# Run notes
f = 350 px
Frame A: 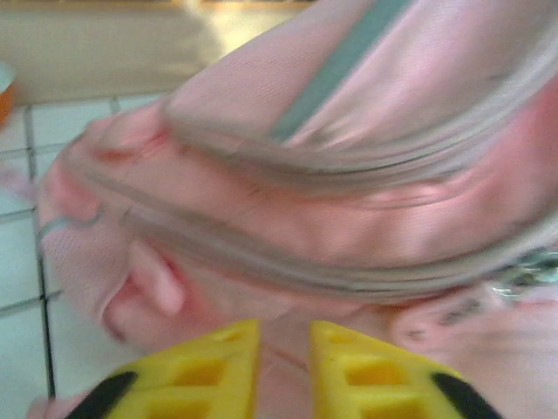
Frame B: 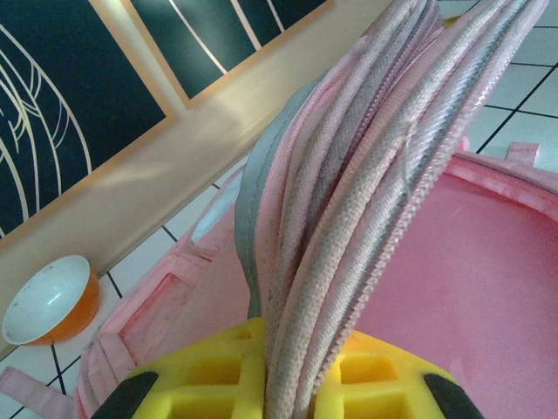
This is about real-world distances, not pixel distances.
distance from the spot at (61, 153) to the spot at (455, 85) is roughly 48.8 centimeters
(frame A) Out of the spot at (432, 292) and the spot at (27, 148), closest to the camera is the spot at (432, 292).
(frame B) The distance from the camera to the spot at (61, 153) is 43.6 centimeters.
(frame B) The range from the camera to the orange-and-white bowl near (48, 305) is 43.4 centimeters.
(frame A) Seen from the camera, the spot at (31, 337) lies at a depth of 23.6 centimeters.
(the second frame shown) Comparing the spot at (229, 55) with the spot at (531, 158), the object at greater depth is the spot at (229, 55).
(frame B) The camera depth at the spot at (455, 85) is 6.2 centimeters.
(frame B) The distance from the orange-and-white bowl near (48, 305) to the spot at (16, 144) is 20.2 centimeters.
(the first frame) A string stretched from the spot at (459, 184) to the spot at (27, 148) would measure 43.4 centimeters.
